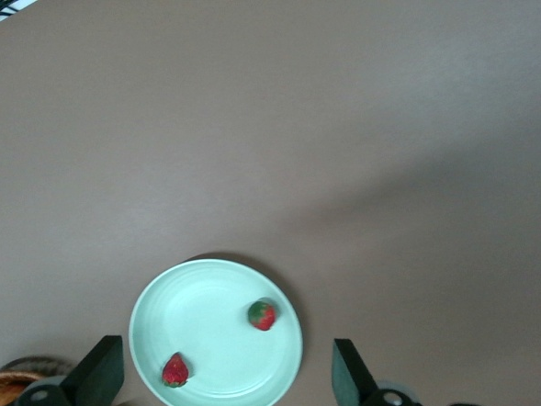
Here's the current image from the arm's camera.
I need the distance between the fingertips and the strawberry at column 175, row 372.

The gap from the gripper tips to the strawberry at column 175, row 372 is around 28.4 centimeters.

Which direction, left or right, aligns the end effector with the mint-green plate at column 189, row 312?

To center on the mint-green plate, the arm must translate left.

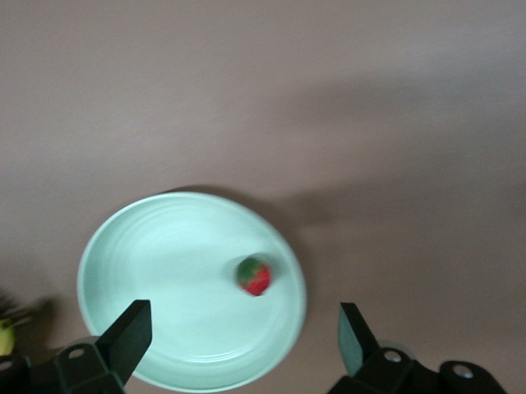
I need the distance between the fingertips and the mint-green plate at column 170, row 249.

The gap from the gripper tips to the mint-green plate is around 14.5 centimeters.

